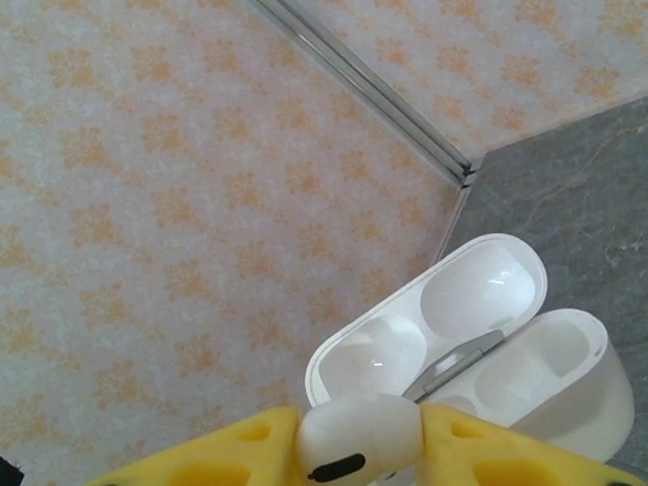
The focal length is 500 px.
Quick one: the open case at (510, 349) or the white earbud at (356, 441), which is farther out from the camera? The open case lies farther out.
Give me the direct distance from the white earbud at (356, 441) to the surface at (37, 403). In centimeters, please. About 59.7 centimeters apart.
Guess how far the surface at (591, 213) is from the lens. In centimeters, please. Estimated at 52.8 centimeters.
Distance from the open case at (510, 349) to the surface at (314, 137) in centimeters? About 67.7 centimeters, straight-line.
From the camera, how far is the surface at (314, 137) in centimeters? Maybe 75.8 centimeters.
Is it the surface at (507, 141) or the surface at (543, 382) that's closer to the camera? The closer one is the surface at (543, 382).
Which one is deeper in the image, the surface at (345, 364) or the surface at (439, 195)? I think the surface at (439, 195).
What's the distance from my viewpoint to the surface at (37, 403) in centimeters? Somewhere near 56.4 centimeters.
